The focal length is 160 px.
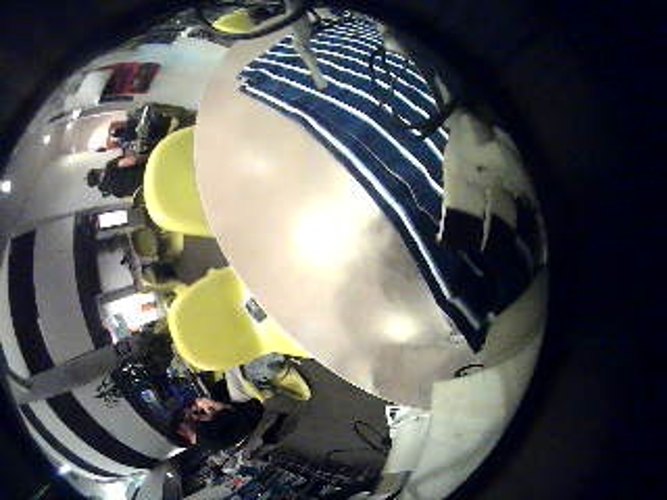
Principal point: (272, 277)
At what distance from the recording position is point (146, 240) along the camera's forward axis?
1.833 metres

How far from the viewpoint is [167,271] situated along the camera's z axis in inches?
115.49

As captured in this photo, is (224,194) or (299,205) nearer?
(299,205)

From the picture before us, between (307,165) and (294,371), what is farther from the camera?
(294,371)

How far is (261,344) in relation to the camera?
0.775 metres

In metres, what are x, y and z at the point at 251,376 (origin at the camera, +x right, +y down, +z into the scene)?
(-0.164, 0.805, 1.134)

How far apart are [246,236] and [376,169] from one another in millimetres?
179

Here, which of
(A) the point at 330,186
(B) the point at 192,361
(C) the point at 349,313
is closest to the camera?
(A) the point at 330,186

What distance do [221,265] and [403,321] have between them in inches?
68.33

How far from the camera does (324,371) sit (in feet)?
3.724

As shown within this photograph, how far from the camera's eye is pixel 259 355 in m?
0.748

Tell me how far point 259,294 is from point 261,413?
1219 mm

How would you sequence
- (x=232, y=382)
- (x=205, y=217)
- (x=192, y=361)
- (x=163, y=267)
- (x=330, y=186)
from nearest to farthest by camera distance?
(x=330, y=186)
(x=205, y=217)
(x=192, y=361)
(x=232, y=382)
(x=163, y=267)

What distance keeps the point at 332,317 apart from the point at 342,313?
1.4 cm

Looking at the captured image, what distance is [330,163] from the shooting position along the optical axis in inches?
4.93

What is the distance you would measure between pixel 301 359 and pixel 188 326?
102.2 cm

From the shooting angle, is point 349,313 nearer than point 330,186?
No

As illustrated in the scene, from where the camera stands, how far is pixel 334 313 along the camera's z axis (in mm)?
165

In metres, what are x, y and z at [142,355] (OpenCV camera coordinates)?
(-2.822, 1.717, 2.569)

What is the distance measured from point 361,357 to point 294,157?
0.788ft

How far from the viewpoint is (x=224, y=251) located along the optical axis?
10.75 inches

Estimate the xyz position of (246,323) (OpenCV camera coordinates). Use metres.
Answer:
(-0.128, 0.246, 0.794)

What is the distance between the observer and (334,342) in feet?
0.568
